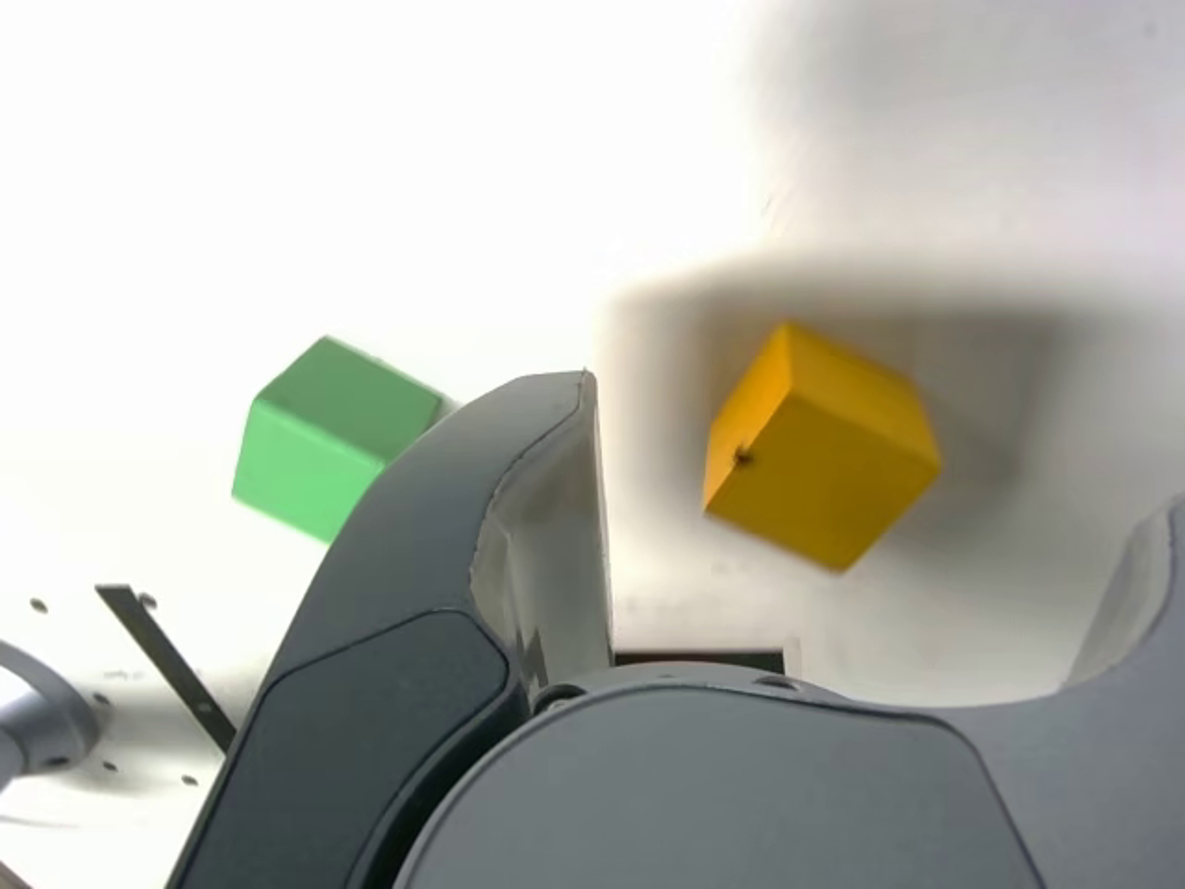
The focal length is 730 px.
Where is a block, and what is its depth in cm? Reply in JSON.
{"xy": [821, 443], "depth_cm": 16.2}
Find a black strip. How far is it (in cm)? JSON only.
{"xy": [121, 601], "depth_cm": 31.5}
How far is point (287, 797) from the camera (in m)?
0.060
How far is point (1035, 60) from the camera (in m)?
0.149
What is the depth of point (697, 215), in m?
0.180
